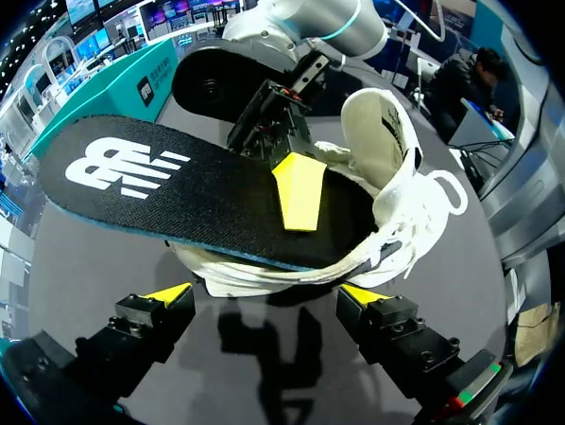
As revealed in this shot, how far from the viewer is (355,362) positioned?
0.146 m

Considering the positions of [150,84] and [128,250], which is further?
[150,84]

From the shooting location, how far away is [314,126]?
298 millimetres

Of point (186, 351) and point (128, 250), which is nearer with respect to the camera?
point (186, 351)

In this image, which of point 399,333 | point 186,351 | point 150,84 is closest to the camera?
point 399,333

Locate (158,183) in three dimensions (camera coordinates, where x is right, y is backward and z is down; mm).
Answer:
(-52, -72, -13)

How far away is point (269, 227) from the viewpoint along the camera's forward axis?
0.327 ft

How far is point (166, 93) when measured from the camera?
14.08 inches

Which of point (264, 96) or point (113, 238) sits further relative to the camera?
point (113, 238)

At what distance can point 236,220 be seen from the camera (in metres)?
0.090

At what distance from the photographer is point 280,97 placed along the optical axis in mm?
119

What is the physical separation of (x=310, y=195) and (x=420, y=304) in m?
0.191

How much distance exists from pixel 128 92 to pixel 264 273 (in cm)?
35.1

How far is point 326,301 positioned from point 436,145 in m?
0.369

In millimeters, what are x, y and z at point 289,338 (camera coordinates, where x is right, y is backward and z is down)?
(8, -160, 117)

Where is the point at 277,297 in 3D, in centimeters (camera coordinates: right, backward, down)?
(-0.5, -18.0, 8.1)

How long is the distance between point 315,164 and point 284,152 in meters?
0.018

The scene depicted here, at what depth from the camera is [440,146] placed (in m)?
0.300

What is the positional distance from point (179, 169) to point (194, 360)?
181 mm

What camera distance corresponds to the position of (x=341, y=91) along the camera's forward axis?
36.8 cm

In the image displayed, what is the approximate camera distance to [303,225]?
10.7 cm

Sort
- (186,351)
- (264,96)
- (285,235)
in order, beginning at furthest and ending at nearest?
(186,351)
(264,96)
(285,235)

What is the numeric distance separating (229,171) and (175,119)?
32.5 centimetres
